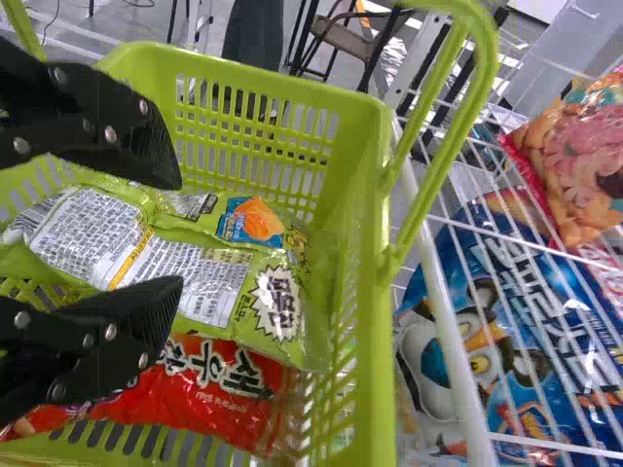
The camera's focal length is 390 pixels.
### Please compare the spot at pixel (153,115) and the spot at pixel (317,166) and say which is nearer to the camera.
The spot at pixel (153,115) sits closer.

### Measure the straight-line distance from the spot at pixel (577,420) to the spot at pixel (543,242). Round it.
Roughly 6 inches in a straight line.

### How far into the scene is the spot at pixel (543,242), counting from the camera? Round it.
Looks like 15 inches.

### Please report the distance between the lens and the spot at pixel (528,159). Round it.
I'd say 16 inches.

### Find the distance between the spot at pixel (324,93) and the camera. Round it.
12 inches, roughly.

